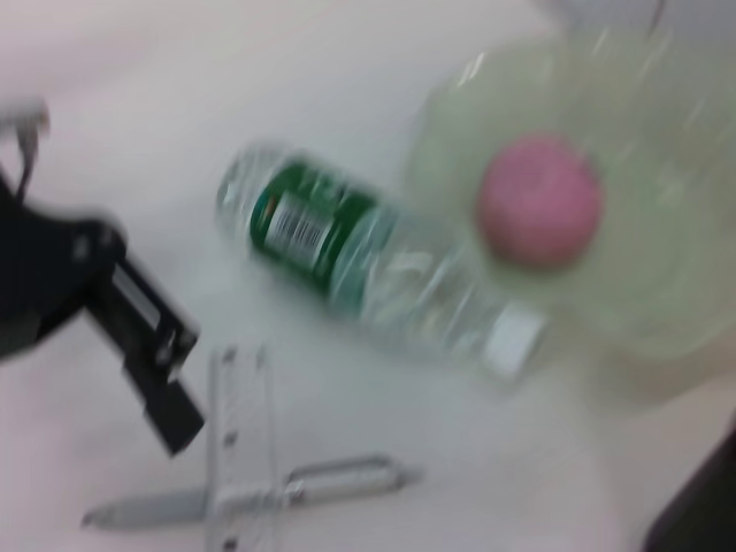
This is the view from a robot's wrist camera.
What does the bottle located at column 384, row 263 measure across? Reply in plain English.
To grasp the bottle located at column 384, row 263, the gripper must open about 5.9 centimeters.
